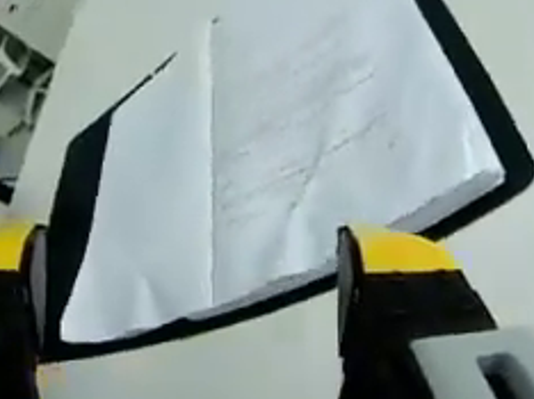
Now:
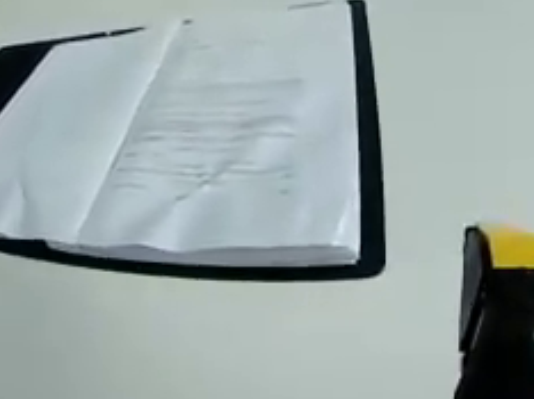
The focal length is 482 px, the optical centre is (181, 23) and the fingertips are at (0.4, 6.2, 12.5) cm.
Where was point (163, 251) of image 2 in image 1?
[302, 273]
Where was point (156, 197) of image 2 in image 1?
[270, 217]
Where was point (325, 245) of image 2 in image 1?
[462, 180]
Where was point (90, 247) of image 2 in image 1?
[230, 302]
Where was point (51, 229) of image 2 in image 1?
[186, 301]
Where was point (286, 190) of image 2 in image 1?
[393, 140]
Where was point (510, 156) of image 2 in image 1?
out of view
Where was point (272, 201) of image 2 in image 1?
[385, 160]
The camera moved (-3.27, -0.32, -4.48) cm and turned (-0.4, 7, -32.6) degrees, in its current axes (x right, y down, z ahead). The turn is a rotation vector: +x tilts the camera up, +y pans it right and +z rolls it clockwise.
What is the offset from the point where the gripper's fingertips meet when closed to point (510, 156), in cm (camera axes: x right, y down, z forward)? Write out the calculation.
In image 1: out of view, so can't triangulate
Depth: about 25.7 cm
Right of the camera: about 21.8 cm
Down from the camera: about 8.8 cm
Offset = (right, down, depth) - fingertips = (21.8, 8.8, 25.7) - (0.4, 6.2, 12.5) = (21.4, 2.6, 13.2) cm
Between the fingers? no
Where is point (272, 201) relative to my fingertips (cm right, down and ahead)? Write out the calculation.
In image 1: (385, 160)
Lens distortion: noticeable, but triangulation still works here
With the camera's turn undone = (385, 160) rotated by (0.4, -7, 32.6) degrees = (222, 222)
Disparity in x = 222 - 272 = -50 px
Pixels from centre = 222 - 181 = 41 px
Depth = (focal length * move right - pixels from centre * move ahead) / disparity = (482 * (-3.27) - 41 * (-4.48)) / (-50) = (-1576.14 - (-183.68)) / (-50) = -1392.46 / (-50) = 27.8 cm
Right of the camera: about 5.6 cm
Down from the camera: about 10.9 cm
Offset = (right, down, depth) - fingertips = (5.6, 10.9, 27.8) - (0.4, 6.2, 12.5) = (5.2, 4.7, 15.3) cm
Between the fingers? no
